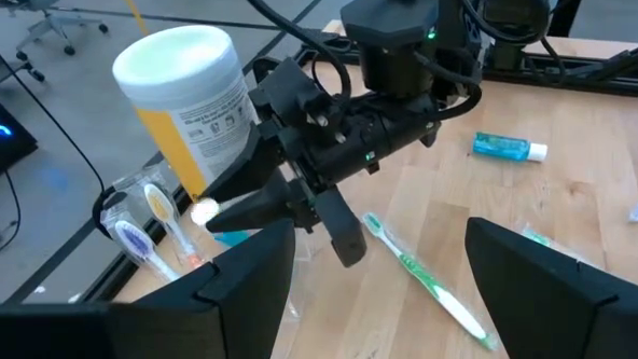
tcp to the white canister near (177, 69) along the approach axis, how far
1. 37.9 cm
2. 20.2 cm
2

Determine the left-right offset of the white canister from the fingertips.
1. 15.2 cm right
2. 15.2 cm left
2

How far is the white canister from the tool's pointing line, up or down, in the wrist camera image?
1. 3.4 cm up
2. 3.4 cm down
1

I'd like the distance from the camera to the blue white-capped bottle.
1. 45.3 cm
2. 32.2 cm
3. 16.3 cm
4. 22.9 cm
1

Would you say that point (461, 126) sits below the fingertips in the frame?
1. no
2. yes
1

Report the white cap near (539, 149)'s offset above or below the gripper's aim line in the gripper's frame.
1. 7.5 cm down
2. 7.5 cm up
1

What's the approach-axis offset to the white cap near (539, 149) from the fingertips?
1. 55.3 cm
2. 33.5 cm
2

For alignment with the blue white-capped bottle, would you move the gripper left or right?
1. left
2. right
2

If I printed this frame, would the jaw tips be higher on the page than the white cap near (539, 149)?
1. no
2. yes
1

